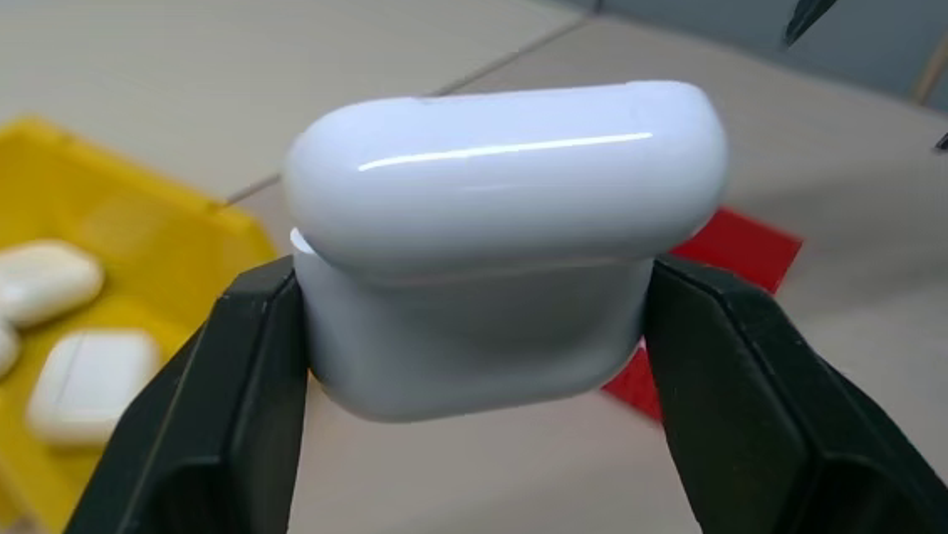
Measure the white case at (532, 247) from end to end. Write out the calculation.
True span ~ 4.8 cm
Opposite edges: (295, 269), (693, 233)
Span in the image = sqrt((693 - 295)**2 + (269 - 233)**2) = 400 px
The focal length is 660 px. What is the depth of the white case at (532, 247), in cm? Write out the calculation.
Depth = focal length * true span / span in the image = 660 * 4.8 / 400 = 7.9 cm
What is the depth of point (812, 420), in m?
0.062
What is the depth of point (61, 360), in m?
0.254
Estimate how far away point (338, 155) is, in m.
0.072
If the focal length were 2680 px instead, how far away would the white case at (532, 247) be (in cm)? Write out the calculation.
Depth = focal length * true span / span in the image = 2680 * 4.8 / 400 = 32.2 cm
